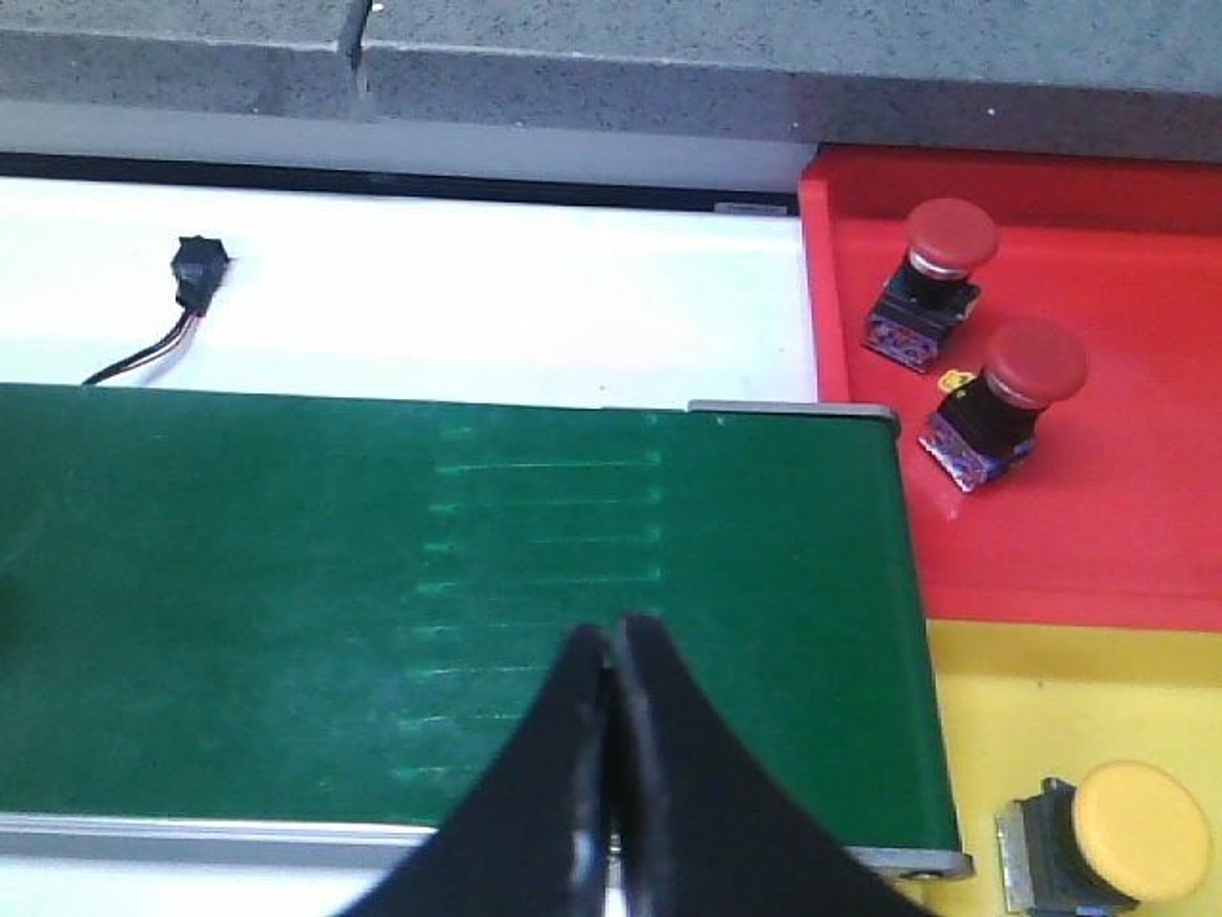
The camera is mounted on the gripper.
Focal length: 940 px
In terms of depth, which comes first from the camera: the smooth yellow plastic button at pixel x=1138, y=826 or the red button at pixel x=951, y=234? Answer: the smooth yellow plastic button
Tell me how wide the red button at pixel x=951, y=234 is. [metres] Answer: 0.035 metres
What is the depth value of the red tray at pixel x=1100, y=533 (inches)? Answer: 15.7 inches
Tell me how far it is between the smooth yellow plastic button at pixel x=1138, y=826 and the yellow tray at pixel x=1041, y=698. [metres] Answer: 0.098 metres
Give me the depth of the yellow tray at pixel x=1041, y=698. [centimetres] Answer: 36.3 centimetres
